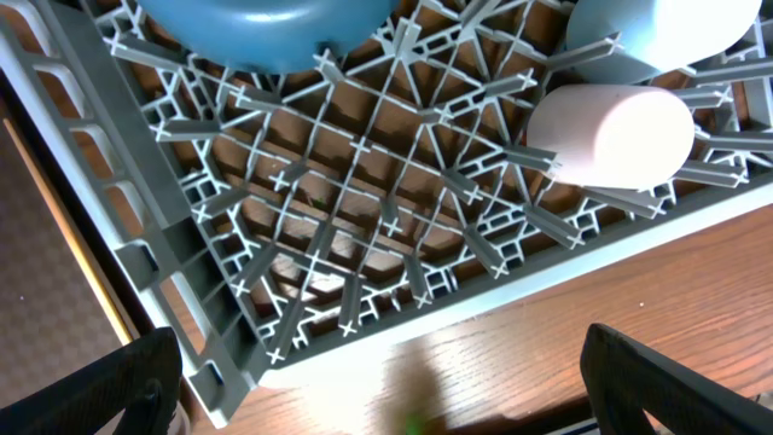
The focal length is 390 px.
How wide is the white cup at pixel [616, 128] where the fingers would close on it? [centimetres]
approx. 6.0cm
